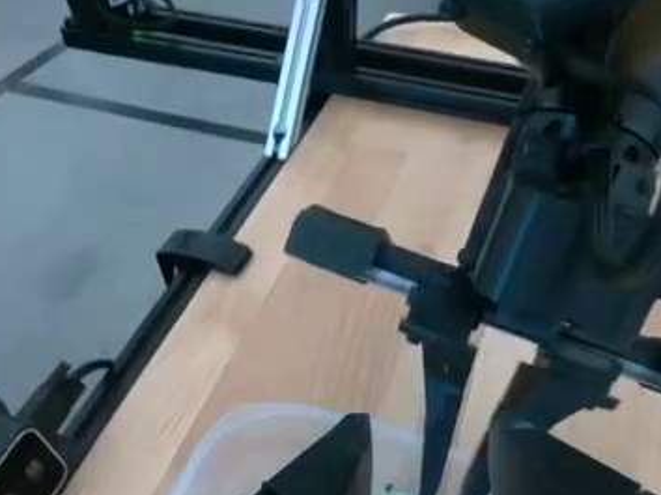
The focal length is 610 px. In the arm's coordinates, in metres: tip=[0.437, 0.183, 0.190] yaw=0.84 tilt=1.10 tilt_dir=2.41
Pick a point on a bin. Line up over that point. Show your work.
Bin: at (217, 484)
Spot straight below the gripper: below the image
Gap right in the image ~ -0.087 m
Gap up in the image ~ 0.088 m
Image right, in the arm's axes = (cos(yaw), sin(yaw)) = (cos(0.84), sin(0.84)) = (0.667, 0.745)
Image up, in the arm's axes = (-sin(yaw), cos(yaw)) = (-0.745, 0.667)
Move = gap right * image right + gap up * image up = -0.087 * (0.667, 0.745) + 0.088 * (-0.745, 0.667) = (-0.124, -0.006) m
Target = tip + move = (0.437, 0.183) + (-0.124, -0.006) = (0.313, 0.177) m
Length of the move = sqrt((-0.124)**2 + (-0.006)**2) = 0.124 m
Lined up before moving (within 0.02 m)? 0.124 >= 0.02, so no
